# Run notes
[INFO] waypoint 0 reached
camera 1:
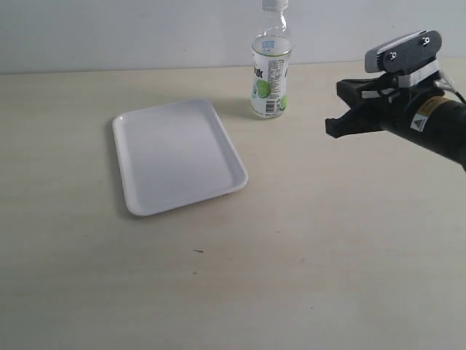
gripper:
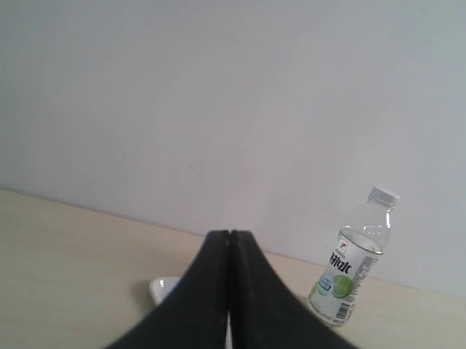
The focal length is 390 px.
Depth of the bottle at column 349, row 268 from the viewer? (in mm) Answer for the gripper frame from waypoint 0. 557 mm.
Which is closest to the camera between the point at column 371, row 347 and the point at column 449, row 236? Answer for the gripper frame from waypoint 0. The point at column 371, row 347.
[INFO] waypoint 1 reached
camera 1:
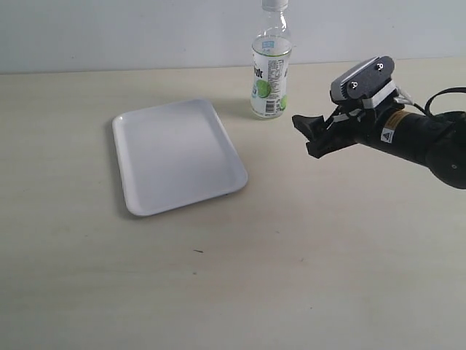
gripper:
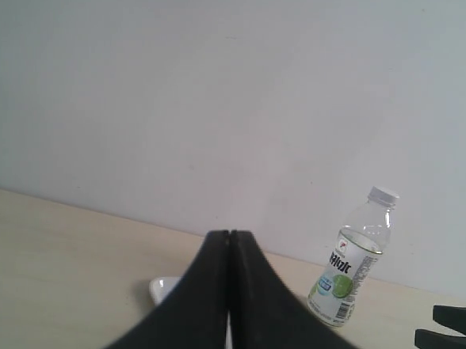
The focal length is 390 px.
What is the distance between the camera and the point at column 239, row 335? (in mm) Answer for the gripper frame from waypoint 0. 87 mm.
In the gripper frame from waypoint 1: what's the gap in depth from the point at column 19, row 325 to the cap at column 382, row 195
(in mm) 148 mm.
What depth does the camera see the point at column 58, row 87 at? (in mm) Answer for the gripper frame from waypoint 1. 602 mm.
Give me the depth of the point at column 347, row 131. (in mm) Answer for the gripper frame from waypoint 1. 732 mm.
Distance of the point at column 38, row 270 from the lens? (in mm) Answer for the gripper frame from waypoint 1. 490 mm.
